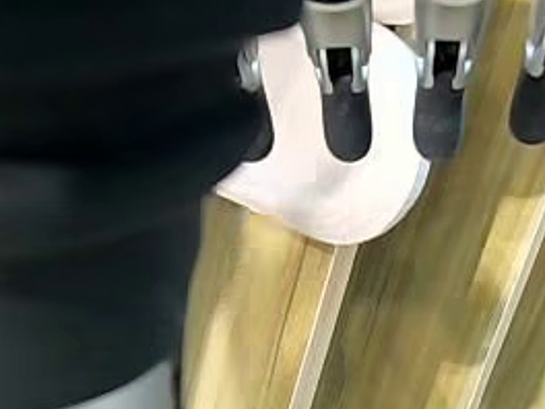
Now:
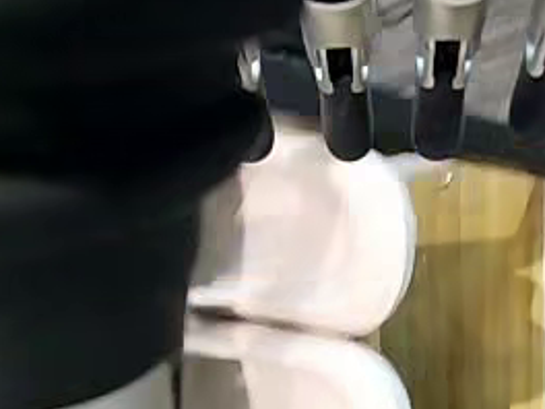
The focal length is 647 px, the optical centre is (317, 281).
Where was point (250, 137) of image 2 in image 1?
on the gripper
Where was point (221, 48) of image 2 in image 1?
on the gripper
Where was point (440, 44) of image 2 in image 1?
on the gripper
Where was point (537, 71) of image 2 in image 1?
on the gripper
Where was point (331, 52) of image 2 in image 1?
on the gripper
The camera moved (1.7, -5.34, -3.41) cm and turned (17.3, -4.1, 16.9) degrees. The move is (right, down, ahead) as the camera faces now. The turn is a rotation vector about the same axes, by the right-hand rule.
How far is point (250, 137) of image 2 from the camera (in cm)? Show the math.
Match in image 1: it moves with the camera, so can't triangulate
Depth ≈ 6.0 cm
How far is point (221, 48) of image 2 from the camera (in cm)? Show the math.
Match in image 1: it moves with the camera, so can't triangulate
Depth ≈ 5.3 cm
